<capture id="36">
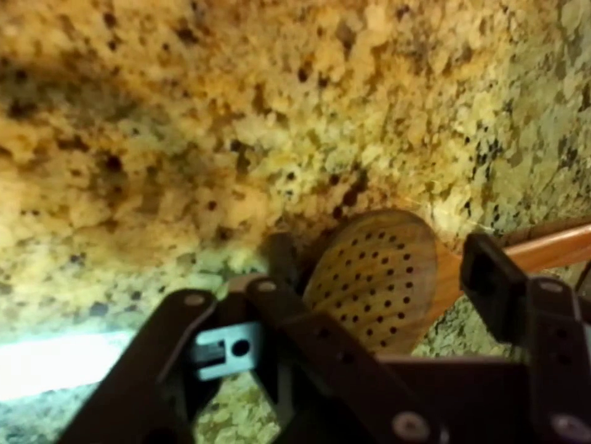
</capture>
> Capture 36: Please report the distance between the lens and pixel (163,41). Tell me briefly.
That's 126 mm.
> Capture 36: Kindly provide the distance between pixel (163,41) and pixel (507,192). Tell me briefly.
approx 190 mm
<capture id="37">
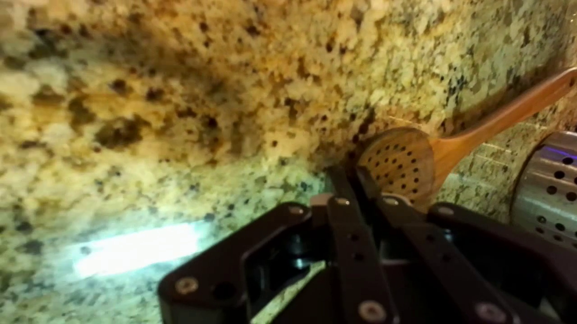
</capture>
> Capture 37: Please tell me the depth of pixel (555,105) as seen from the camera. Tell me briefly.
Pixel (555,105) sits about 323 mm away.
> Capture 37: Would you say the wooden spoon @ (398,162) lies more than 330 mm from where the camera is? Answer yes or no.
No.
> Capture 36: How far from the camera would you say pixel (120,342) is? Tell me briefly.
Maybe 145 mm.
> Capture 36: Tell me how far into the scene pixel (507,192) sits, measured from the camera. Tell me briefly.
About 238 mm.
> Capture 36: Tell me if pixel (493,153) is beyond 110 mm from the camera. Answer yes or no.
Yes.
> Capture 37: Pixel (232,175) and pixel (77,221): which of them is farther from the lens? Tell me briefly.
Pixel (232,175) is farther.
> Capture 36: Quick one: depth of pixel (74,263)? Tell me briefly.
Estimated at 130 mm.
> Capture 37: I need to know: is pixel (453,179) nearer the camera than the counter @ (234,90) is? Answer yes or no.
No.
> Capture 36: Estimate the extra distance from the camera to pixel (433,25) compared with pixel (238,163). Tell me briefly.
29 mm more distance.
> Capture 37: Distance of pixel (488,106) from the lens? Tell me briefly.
Maybe 256 mm.
